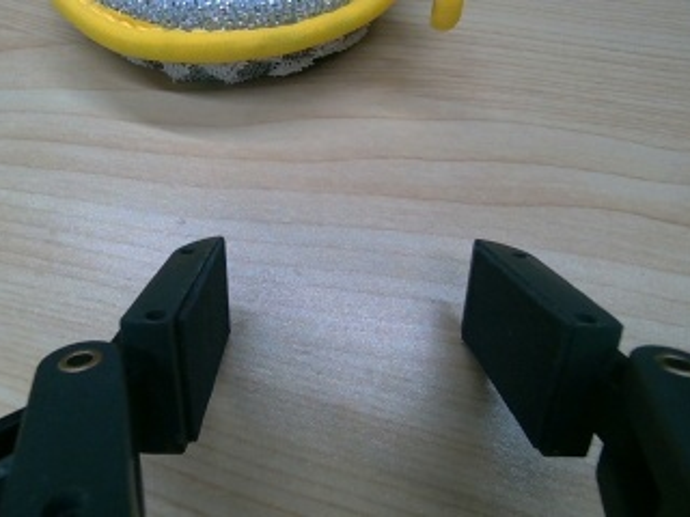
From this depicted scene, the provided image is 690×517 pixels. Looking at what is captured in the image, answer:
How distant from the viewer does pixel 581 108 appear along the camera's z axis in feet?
0.497

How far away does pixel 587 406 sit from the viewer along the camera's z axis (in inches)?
2.81

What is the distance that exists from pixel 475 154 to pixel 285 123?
0.056 metres

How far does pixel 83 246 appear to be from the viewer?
11.5cm

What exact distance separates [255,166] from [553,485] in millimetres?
104

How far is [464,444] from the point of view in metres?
0.100

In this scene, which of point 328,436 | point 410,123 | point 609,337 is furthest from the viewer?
point 410,123

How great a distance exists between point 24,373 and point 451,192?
11.5 centimetres

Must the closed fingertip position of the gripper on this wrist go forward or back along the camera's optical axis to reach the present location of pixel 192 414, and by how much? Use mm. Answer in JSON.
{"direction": "back", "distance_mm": 43}

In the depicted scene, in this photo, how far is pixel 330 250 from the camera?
0.394 ft

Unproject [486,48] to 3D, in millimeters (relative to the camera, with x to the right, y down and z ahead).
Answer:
(48, -72, 163)

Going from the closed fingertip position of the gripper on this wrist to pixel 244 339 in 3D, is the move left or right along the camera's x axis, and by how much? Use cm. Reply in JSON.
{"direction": "left", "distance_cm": 2.3}

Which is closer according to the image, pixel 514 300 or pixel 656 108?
pixel 514 300

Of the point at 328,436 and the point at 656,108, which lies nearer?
the point at 328,436

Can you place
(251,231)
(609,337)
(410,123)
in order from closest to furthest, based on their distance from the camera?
(609,337) < (251,231) < (410,123)

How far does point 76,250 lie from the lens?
11.4 cm

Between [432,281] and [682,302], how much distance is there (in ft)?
0.202

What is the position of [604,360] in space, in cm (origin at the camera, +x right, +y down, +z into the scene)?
(3.7, 1.4, 6.9)

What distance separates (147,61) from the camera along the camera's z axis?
0.451 feet

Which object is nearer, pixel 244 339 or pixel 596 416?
pixel 596 416

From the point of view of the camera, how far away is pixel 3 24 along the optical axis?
15.4 cm

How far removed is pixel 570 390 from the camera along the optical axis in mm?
71

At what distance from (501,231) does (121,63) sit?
0.424 ft

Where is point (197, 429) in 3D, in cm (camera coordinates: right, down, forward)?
(-2.3, 2.7, 7.1)

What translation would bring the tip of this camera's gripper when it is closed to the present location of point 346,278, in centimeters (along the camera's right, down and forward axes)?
(0.0, -0.1, 0.4)

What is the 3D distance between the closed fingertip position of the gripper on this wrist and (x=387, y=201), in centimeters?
2.9
